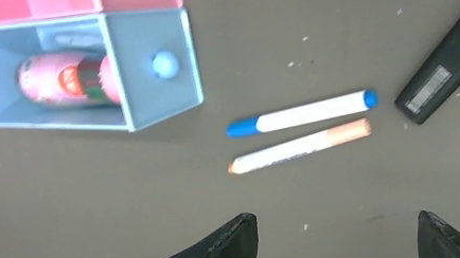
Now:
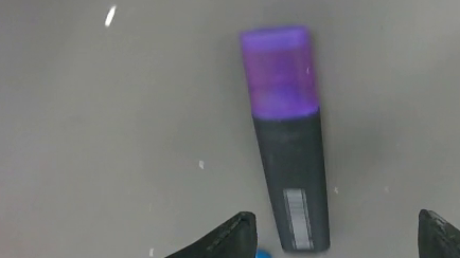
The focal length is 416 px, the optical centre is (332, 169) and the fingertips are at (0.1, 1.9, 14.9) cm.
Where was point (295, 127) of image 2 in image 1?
out of view
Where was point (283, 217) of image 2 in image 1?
[421, 80]
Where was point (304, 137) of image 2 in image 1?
out of view
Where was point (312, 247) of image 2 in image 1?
[415, 114]
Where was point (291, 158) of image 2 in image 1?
out of view
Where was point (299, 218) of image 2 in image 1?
[428, 90]
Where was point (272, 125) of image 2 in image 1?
out of view
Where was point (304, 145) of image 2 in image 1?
out of view
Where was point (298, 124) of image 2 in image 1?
out of view
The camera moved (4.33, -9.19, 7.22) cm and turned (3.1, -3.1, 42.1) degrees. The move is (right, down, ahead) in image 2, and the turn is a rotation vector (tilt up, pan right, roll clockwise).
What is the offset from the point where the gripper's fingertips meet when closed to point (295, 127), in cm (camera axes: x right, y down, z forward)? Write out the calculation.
In image 1: out of view, so can't triangulate
Depth by eye: about 16.1 cm
Right of the camera = (x - centre x) * depth / focal length = (295 - 332) * 16.1 / 416 = -1.4 cm
Down from the camera = (y - centre y) * depth / focal length = (127 - 169) * 16.1 / 416 = -1.6 cm
From the fingertips = (right, down, depth) - fingertips = (-1.4, -1.6, 16.1) - (0.1, 1.9, 14.9) = (-1.5, -3.5, 1.2) cm
Between the fingers? no
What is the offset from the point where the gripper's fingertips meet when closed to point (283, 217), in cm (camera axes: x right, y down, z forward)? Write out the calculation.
In image 1: (421, 80)
Lens distortion: small
Without the rotation = (421, 80) rotated by (-3.1, 3.1, -42.1) degrees = (367, 57)
Shift in y = 57 - 217 = -160 px
Pixels from centre = 57 - 169 = -112 px
Depth = (focal length * move down - pixels from centre * move ahead) / shift = (416 * (-9.19) - (-112) * 7.22) / (-160) = (-3823.04 - (-808.64)) / (-160) = -3014.4 / (-160) = 18.8 cm
Right of the camera = (x - centre x) * depth / focal length = (283 - 332) * 18.8 / 416 = -2.2 cm
Down from the camera = (y - centre y) * depth / focal length = (217 - 169) * 18.8 / 416 = 2.2 cm
From the fingertips = (right, down, depth) - fingertips = (-2.2, 2.2, 18.8) - (0.1, 1.9, 14.9) = (-2.3, 0.3, 3.9) cm
Between the fingers? no
